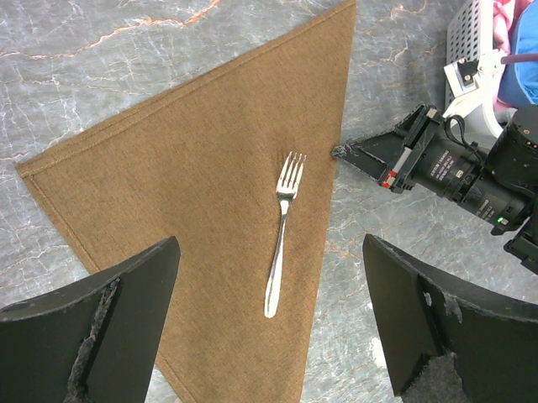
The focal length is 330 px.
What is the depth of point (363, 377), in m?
0.412
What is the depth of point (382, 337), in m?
0.124
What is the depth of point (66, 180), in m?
0.330
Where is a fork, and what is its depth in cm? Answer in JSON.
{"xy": [292, 170], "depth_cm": 40.8}
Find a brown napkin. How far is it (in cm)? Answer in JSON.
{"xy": [186, 165], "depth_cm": 36.9}
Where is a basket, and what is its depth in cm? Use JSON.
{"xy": [469, 34], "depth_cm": 44.7}
